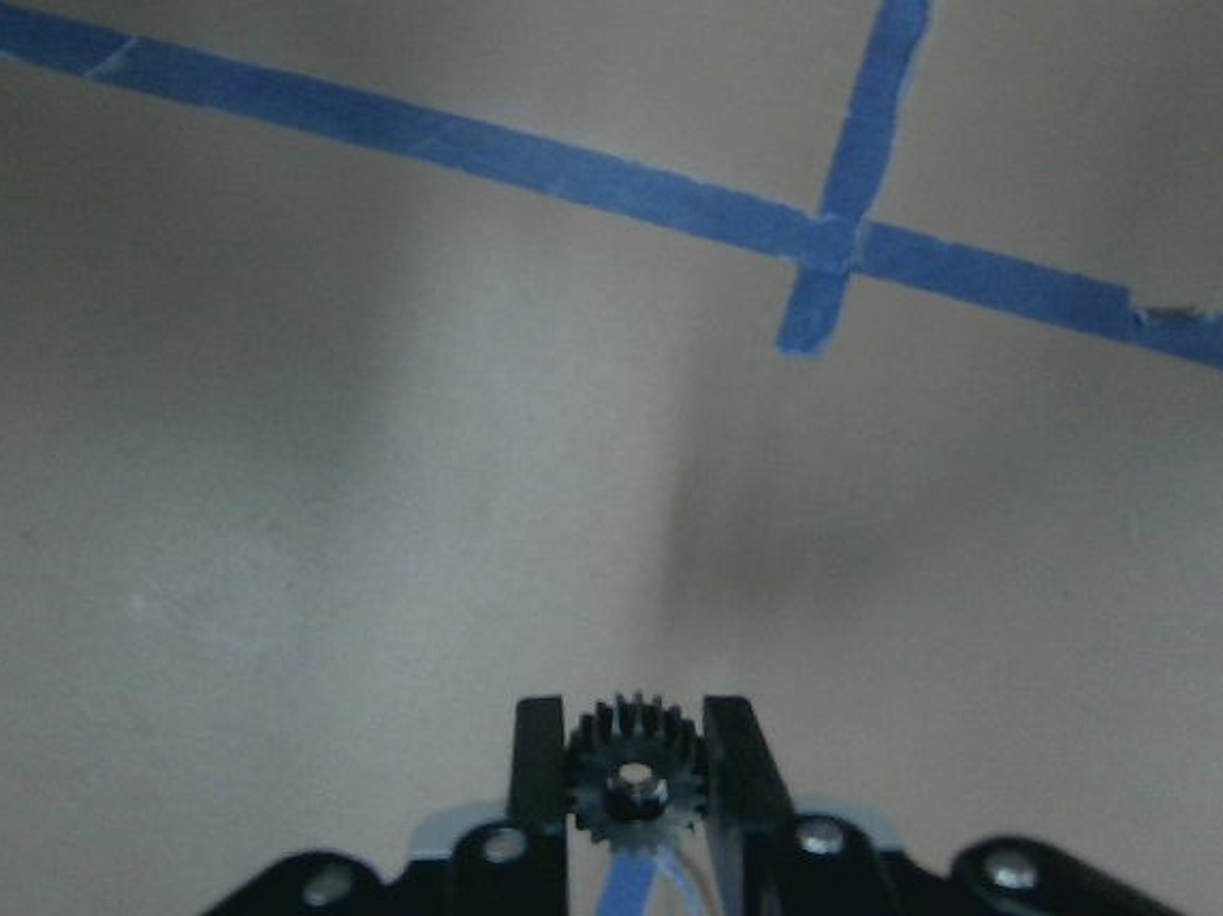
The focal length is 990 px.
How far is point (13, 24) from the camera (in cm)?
18.8
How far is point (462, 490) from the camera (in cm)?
19.9
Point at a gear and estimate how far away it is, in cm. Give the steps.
Position in the image: (637, 786)
Endpoints: (628, 702), (643, 850)
Apparent size = √((643 − 628)² + (850 − 702)²) = 149 px
Actual size ≈ 2.2 cm
Distance from the camera = focal length × actual size ÷ apparent size = 990 × 2.2 ÷ 149 = 14.6 cm
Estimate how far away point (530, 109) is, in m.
0.184
